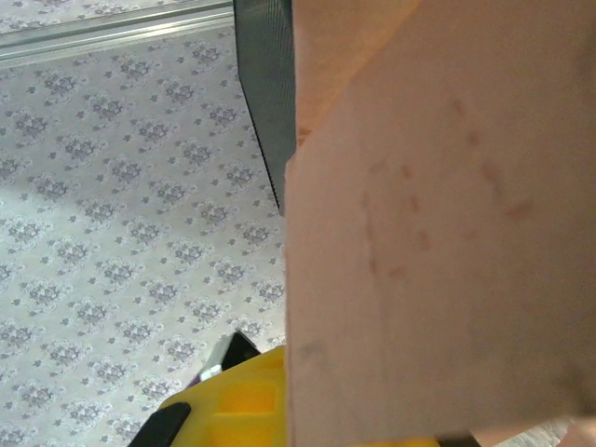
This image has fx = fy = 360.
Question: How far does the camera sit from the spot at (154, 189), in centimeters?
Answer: That's 66.7cm.

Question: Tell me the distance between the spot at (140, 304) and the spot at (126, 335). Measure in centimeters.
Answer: roughly 6.4cm

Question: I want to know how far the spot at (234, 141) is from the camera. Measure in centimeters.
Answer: Depth: 68.7cm.

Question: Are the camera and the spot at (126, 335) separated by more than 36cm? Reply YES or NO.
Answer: YES

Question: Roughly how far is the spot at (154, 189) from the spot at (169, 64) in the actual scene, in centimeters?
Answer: They're about 23.1cm apart.

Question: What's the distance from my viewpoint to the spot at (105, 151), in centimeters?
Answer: 65.1cm from the camera.

